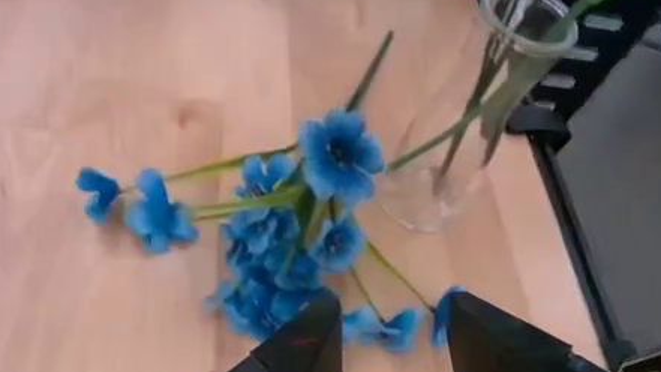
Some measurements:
- If a tool sits on the left side of the vase in the camera's view and pushes it sideways, will the vase move away from the gripper? Return JSON.
- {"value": "yes"}
- Which side of centre, right or left, is the only one the vase is present in? Return JSON.
- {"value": "right"}
